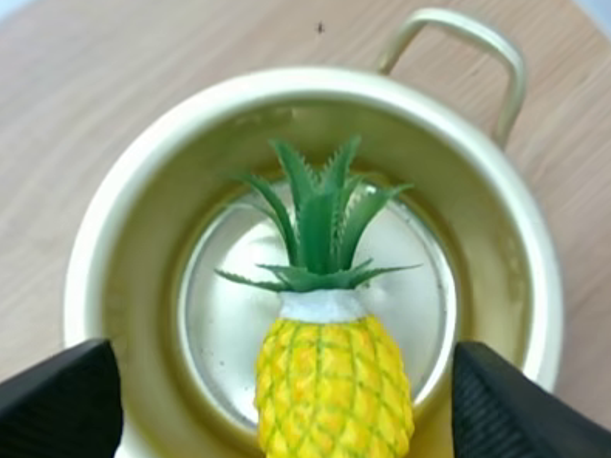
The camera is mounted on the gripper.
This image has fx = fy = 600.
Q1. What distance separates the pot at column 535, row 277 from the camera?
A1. I'd estimate 19.7 centimeters.

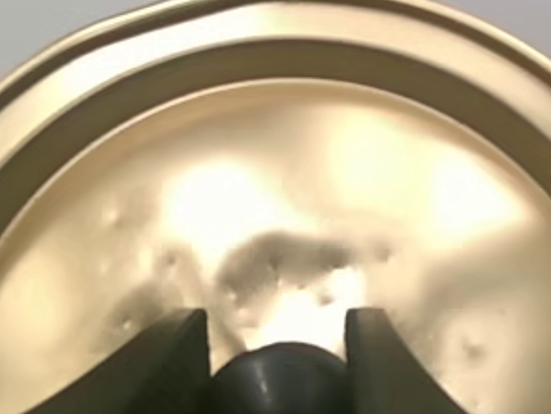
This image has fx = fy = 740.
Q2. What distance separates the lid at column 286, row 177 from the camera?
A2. I'd estimate 15.0 centimeters.

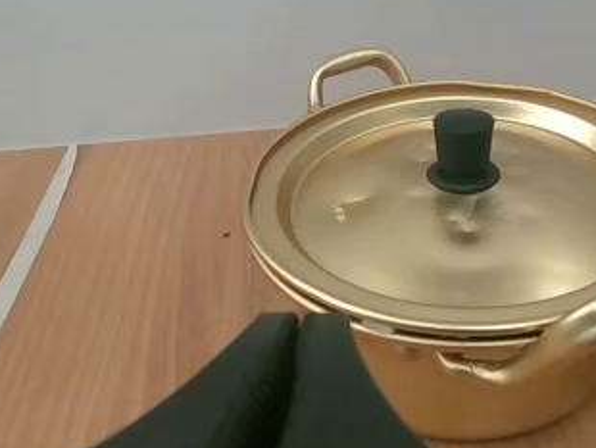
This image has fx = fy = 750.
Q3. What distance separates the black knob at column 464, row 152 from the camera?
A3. I'd estimate 26.7 centimeters.

